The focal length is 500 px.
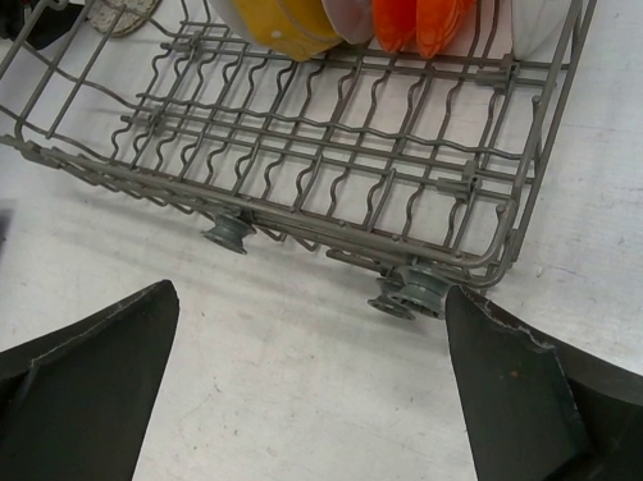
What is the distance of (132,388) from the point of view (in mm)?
118

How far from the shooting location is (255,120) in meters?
0.417

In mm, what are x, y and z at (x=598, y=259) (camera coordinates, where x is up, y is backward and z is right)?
(-11, -283, 159)

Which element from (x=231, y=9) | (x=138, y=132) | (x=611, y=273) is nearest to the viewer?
(x=611, y=273)

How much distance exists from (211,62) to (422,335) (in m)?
0.317

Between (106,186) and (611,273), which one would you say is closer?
(611,273)

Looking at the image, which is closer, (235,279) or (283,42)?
(283,42)

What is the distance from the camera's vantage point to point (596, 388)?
0.073 meters

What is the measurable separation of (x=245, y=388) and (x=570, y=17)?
11.54 inches

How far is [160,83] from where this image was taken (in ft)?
1.584

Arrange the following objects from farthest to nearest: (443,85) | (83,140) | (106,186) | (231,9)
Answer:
(83,140), (106,186), (443,85), (231,9)

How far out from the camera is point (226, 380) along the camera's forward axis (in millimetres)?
351

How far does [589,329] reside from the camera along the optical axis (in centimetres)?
27.3

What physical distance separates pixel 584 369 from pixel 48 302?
465mm

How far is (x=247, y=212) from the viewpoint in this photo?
11.41 inches

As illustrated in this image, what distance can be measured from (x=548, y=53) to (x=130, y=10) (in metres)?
0.425

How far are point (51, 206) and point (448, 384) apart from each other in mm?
408

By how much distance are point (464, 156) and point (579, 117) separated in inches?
2.96

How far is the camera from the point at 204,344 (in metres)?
0.368

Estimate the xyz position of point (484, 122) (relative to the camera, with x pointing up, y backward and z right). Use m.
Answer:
(0.080, -0.338, 0.111)

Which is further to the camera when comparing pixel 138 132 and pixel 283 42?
pixel 138 132

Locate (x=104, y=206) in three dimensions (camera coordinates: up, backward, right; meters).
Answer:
(0.031, -0.461, -0.198)

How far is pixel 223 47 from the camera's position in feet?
1.520
